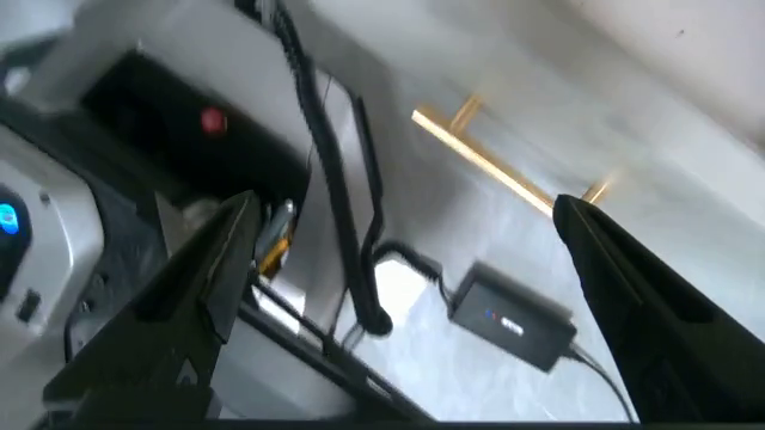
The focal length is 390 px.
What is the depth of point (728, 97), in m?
0.300
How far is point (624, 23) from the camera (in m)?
0.300
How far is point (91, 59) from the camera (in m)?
0.498
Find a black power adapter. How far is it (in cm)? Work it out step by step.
Pixel: (500, 311)
Endpoints: (459, 288), (569, 347)
Apparent size = sqrt((569 - 459)^2 + (347 - 288)^2) = 125 px
Real size: about 22.8 cm
Distance from the camera = focal length * real size / apparent size = 390 * 22.8 / 125 = 71.1 cm
